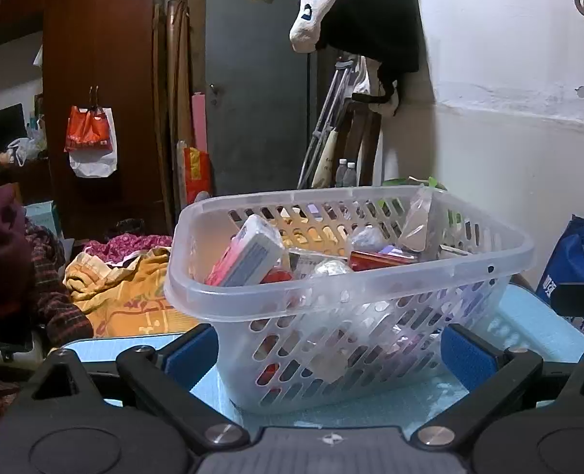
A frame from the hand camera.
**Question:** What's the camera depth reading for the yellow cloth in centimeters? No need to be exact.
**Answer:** 90

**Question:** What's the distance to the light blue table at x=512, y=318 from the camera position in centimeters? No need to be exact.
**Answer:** 36

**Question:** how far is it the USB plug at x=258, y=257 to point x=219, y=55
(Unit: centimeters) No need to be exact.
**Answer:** not found

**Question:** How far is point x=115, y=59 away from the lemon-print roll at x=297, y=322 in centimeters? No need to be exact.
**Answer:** not in view

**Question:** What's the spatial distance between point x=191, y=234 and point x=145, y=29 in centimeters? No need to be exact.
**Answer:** 214

